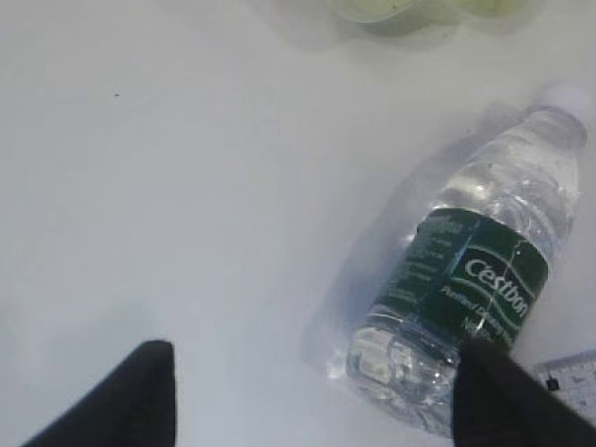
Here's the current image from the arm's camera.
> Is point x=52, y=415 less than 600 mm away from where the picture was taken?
Yep
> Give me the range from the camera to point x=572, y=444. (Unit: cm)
Around 8.3 cm.
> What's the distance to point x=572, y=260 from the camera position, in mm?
Depth: 332 mm.
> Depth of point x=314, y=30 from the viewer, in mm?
It's about 395 mm away.
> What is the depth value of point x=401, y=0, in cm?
Its depth is about 39.7 cm.
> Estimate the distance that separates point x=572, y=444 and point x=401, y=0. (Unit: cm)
Best guess: 35.5 cm.
